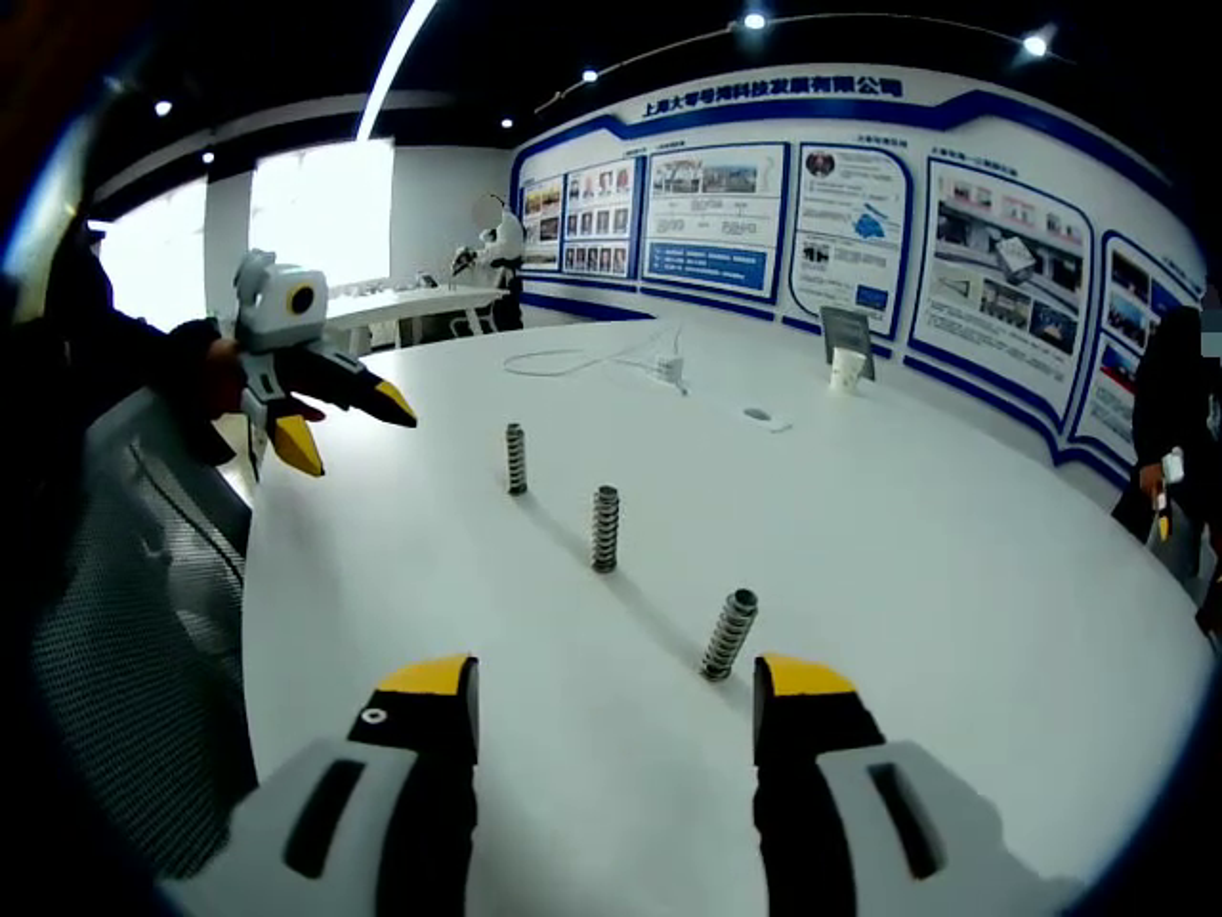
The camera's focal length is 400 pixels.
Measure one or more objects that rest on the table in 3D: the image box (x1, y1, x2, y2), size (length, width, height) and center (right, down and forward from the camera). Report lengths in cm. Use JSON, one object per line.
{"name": "metal spring", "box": [701, 588, 758, 680], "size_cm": [1.5, 1.0, 5.7], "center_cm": [5.4, 8.6, 17.1]}

